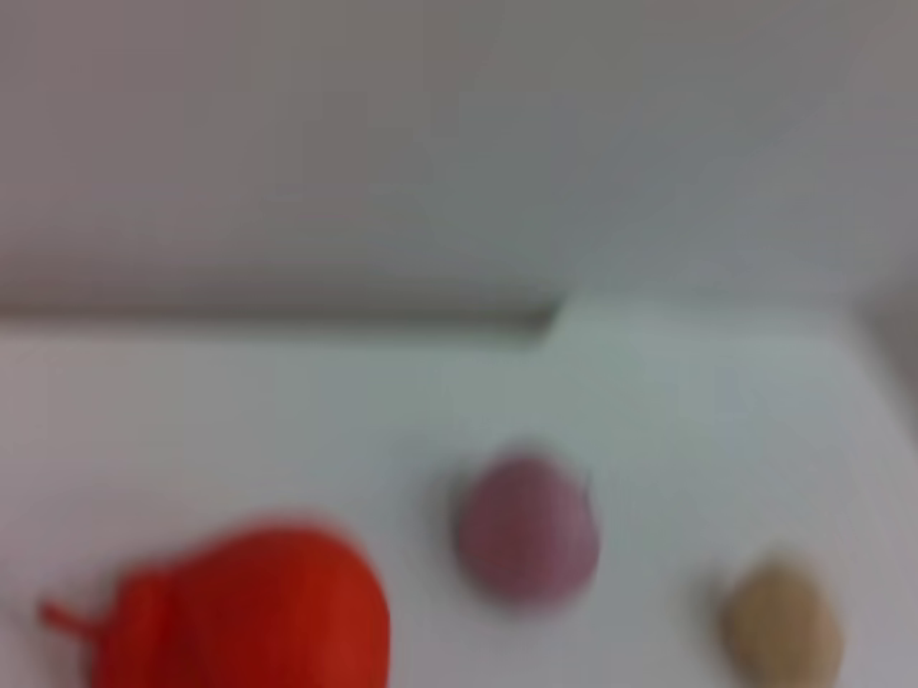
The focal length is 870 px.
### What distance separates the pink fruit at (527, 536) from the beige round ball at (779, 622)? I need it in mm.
Straight line: 161 millimeters.

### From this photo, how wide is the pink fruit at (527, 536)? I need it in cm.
I'd put it at 6.4 centimeters.

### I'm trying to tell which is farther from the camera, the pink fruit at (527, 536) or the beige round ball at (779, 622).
The beige round ball is the more distant one.

